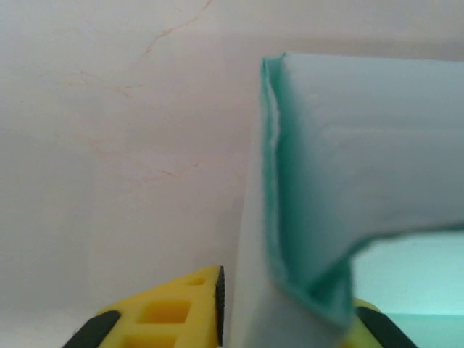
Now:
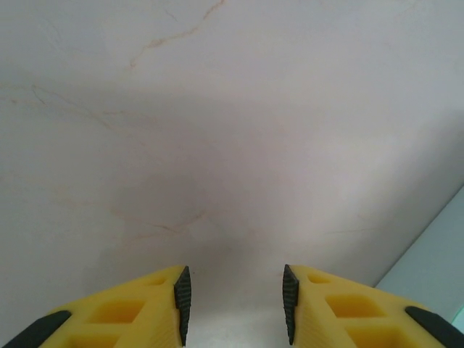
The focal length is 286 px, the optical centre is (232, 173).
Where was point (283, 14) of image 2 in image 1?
out of view
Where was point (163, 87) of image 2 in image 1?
[170, 63]
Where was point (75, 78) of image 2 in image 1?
[107, 63]
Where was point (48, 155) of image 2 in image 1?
[87, 118]
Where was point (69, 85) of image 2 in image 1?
[104, 68]
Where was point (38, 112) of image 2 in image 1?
[83, 88]
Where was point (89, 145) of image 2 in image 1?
[115, 109]
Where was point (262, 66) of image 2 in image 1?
[253, 37]
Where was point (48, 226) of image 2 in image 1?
[85, 168]
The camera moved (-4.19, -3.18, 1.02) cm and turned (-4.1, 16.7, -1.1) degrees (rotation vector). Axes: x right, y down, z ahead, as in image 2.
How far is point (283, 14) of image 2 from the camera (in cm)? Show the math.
Same point in image 1: out of view, so can't triangulate
Estimated depth ~ 13.0 cm
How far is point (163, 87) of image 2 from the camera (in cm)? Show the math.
Same point in image 1: (170, 63)
Lens distortion: small
Corrected for the turn = (170, 63) rotated by (4.1, -16.7, 1.1) degrees = (73, 22)
Shift in x = 73 - 163 = -90 px
Pixels from centre = 73 - 232 = -159 px
Depth = (focal length * move right - pixels from centre * move ahead) / shift = (286 * (-4.19) - (-159) * 1.02) / (-90) = (-1198.34 - (-162.18)) / (-90) = -1036.16 / (-90) = 11.5 cm
